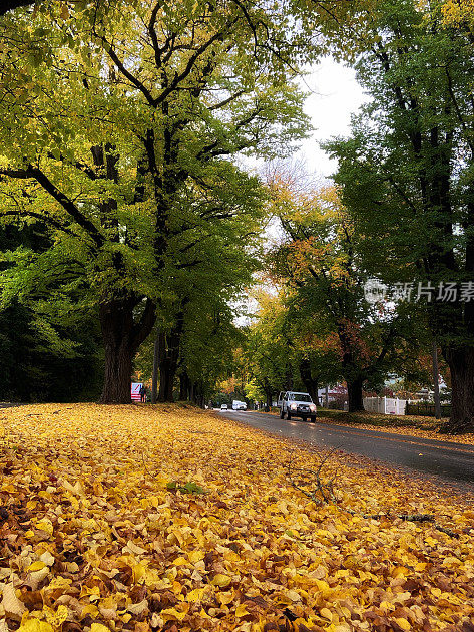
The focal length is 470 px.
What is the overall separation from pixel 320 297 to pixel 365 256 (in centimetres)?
433

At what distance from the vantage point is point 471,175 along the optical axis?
1543 centimetres

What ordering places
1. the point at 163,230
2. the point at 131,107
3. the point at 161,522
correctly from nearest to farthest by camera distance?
the point at 161,522, the point at 131,107, the point at 163,230

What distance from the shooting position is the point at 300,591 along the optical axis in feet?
9.19

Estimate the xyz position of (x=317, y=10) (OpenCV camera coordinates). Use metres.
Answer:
(1.18, -4.49, 6.72)

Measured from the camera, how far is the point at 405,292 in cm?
2100

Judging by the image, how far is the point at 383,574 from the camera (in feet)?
11.1

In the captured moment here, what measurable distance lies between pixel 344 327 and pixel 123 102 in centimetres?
2022

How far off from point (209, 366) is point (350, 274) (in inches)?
453

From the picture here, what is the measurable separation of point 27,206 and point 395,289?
639 inches

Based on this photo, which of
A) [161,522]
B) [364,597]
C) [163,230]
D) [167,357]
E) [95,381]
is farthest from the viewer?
[95,381]

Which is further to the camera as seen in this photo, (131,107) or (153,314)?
(153,314)

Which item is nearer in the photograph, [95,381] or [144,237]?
[144,237]

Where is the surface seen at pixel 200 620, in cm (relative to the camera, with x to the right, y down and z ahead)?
(-17, 146, 235)

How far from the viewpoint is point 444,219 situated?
17865 mm

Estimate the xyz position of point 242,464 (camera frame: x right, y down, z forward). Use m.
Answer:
(0.07, 2.19, 7.11)

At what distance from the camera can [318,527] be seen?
13.9 ft

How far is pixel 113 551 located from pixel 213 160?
15534 mm

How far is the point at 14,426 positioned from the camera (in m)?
8.15

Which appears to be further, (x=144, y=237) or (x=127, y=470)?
(x=144, y=237)

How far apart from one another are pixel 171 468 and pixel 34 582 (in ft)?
10.9

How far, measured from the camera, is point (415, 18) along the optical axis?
18329 mm

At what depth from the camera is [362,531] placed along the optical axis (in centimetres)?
435
